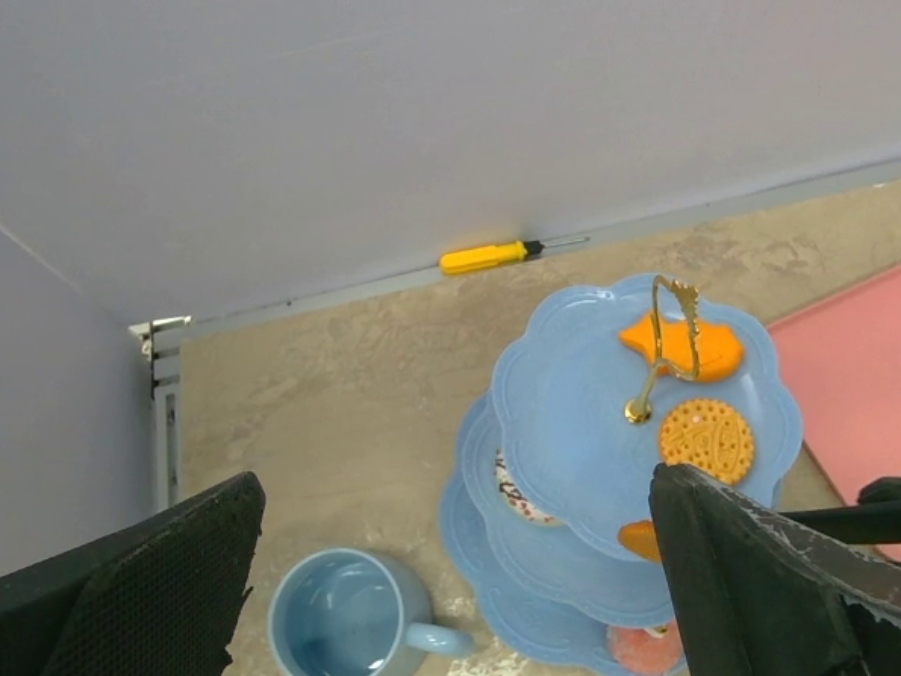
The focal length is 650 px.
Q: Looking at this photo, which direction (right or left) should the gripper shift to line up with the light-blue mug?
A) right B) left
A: B
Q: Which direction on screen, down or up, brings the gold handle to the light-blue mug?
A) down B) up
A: A
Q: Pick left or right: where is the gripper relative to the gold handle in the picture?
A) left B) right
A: A
